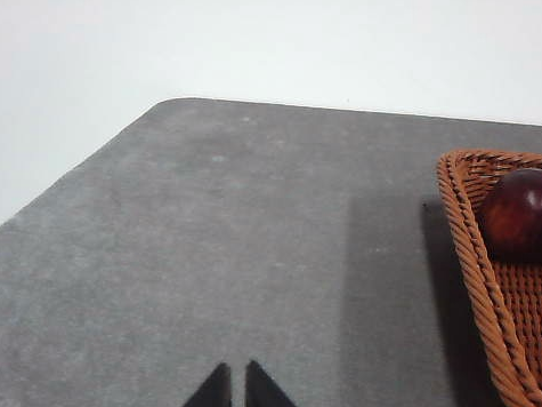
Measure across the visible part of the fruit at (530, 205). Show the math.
True size ≈ 6.2 cm
Edge pixels: (528, 261), (532, 169)
Apparent size = √((532 - 528)² + (261 - 169)²) = 92 px
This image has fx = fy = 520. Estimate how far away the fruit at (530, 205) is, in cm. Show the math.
Depth = focal length × true size / apparent size = 520 × 6.2 / 92 = 35.0 cm
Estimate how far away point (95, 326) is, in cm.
31.5
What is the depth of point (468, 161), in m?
0.41
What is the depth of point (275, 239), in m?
0.41
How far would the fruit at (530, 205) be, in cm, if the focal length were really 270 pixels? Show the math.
Depth = focal length × true size / apparent size = 270 × 6.2 / 92 = 18.2 cm
